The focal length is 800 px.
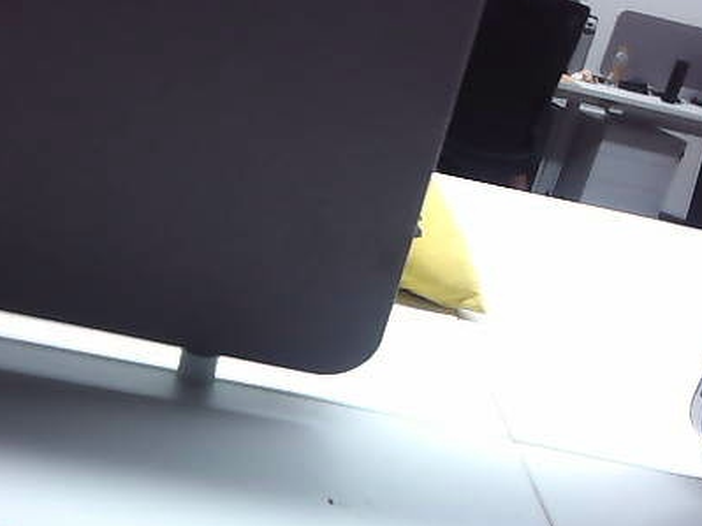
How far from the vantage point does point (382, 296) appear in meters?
0.455

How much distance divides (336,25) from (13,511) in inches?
10.74

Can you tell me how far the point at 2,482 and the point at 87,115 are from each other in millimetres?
186

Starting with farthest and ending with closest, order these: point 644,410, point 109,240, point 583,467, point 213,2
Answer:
point 644,410 > point 583,467 > point 109,240 > point 213,2

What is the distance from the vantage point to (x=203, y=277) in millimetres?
442

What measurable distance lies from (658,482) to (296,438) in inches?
9.03

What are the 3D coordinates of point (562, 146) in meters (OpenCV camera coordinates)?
(1.012, -0.558, 3.990)

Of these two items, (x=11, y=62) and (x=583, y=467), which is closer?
(x=11, y=62)

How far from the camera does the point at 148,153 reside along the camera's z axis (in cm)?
41.5

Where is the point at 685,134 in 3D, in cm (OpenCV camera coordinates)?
(149.4, -57.4, 377.2)

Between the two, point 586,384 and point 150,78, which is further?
point 586,384

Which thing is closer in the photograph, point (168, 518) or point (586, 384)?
point (168, 518)

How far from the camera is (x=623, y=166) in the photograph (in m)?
3.816

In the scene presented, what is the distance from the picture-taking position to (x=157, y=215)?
16.80 inches

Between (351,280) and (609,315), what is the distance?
416 mm

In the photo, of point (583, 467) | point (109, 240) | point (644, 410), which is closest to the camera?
point (109, 240)

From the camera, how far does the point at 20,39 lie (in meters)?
0.389

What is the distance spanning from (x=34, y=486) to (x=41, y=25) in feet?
0.729

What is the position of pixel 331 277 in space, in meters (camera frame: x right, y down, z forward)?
(-0.011, 0.008, 0.447)

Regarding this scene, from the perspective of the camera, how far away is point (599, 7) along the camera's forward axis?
4.081 metres

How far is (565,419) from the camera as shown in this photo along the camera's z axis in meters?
0.556

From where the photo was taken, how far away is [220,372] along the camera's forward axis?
1.632ft
